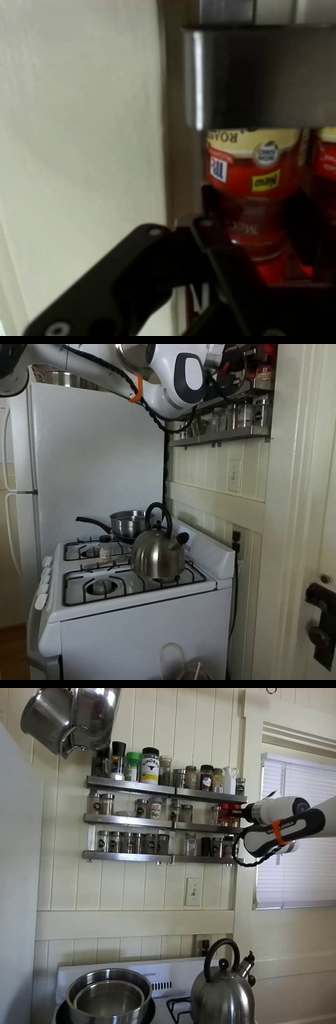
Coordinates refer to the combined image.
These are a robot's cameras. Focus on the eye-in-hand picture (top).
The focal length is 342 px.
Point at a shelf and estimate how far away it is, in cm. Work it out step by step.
Pixel: (333, 77)
Endpoints: (332, 26), (335, 125)
Size in pixels = sqrt((335 - 332)^2 + (125 - 26)^2) = 99 px
Physical size ≈ 2.5 cm
Depth = focal length * physical size / size in pixels = 342 * 2.5 / 99 = 8.6 cm
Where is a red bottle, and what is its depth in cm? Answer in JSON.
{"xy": [255, 170], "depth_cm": 13.9}
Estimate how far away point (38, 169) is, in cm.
16.3
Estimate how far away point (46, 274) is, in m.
0.19
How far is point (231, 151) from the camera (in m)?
0.14
